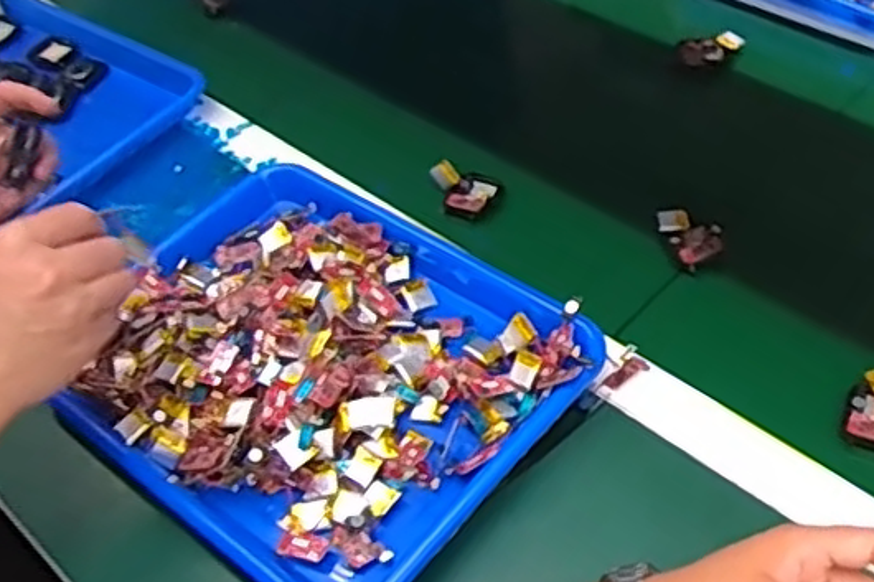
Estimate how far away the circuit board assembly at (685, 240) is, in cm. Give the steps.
Opposite edges: (657, 230), (723, 230)
Actual span ≈ 4.8 cm
Span in the image = 723 − 657 = 66 px
Focal length ≈ 920 px
Distance from the camera = focal length × actual span ÷ span in the image = 920 × 4.8 ÷ 66 = 66.9 cm
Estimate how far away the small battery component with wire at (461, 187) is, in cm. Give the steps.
Opposite edges: (429, 170), (497, 199)
Actual span ≈ 5.8 cm
Span in the image = √((497 − 429)² + (199 − 170)²) = 74 px
Distance from the camera = focal length × actual span ÷ span in the image = 920 × 5.8 ÷ 74 = 72.1 cm
